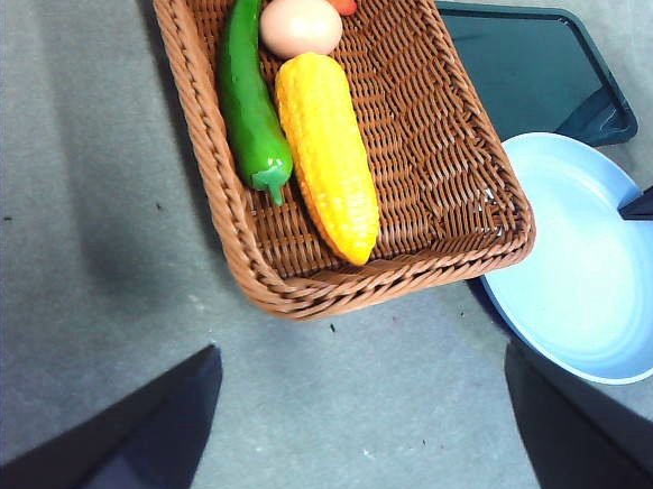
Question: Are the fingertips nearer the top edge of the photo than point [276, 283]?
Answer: Nope.

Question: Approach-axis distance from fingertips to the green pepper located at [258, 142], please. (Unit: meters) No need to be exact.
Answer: Still 0.19 m.

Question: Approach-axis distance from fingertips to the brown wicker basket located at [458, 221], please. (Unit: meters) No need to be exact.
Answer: Still 0.23 m.

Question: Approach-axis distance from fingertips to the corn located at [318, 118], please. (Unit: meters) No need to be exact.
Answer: Still 0.20 m.

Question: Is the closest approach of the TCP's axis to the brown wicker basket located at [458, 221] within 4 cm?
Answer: Nope

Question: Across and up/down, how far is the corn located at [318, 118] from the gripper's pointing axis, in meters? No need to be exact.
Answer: You'd move 0.03 m left and 0.03 m up.

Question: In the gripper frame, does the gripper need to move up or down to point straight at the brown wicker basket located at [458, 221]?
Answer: Shift down.

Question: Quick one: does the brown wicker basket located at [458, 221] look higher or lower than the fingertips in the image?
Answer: The brown wicker basket located at [458, 221] is higher in the image.

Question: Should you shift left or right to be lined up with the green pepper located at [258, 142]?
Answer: Left, as far as I can tell.

